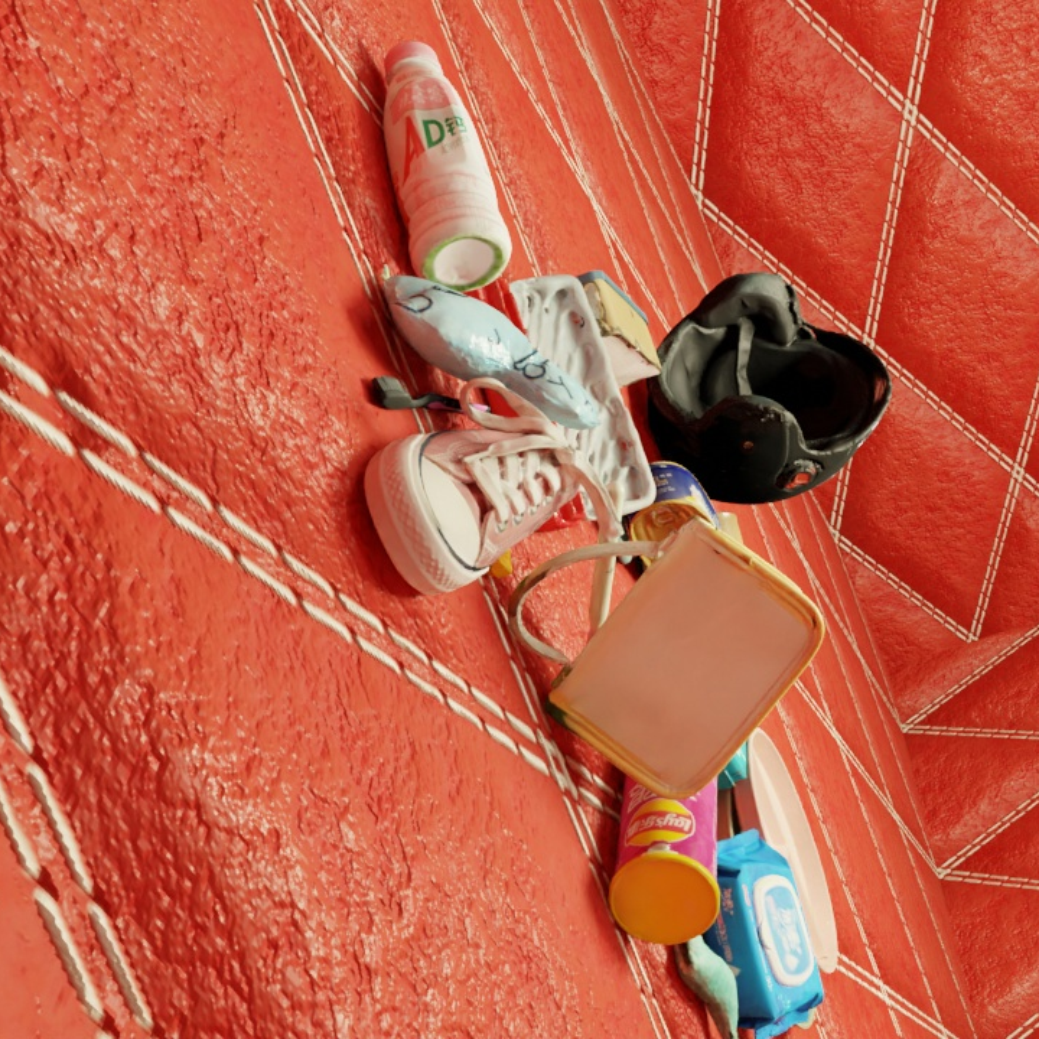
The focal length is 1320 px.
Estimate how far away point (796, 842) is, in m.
1.22
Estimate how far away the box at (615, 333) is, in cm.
117.0
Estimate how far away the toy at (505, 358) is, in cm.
83.8
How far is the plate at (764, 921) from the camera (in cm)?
120.7
